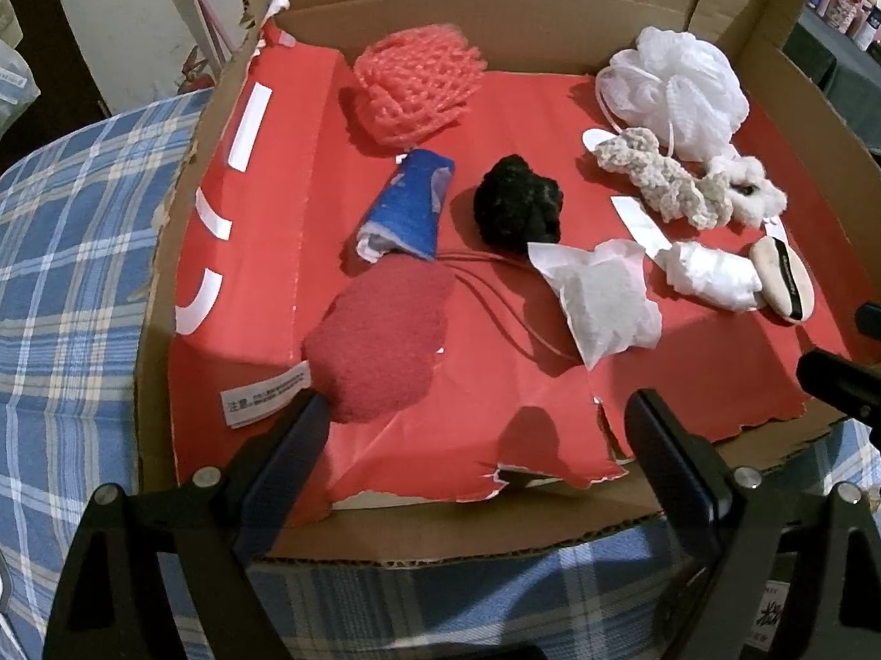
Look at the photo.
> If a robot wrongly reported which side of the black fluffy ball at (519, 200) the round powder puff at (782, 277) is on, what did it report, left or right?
Left.
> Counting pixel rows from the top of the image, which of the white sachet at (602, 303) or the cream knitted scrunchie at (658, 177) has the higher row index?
The white sachet.
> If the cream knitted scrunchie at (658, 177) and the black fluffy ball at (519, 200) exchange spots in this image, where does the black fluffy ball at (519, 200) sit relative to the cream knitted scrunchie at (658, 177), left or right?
Right.
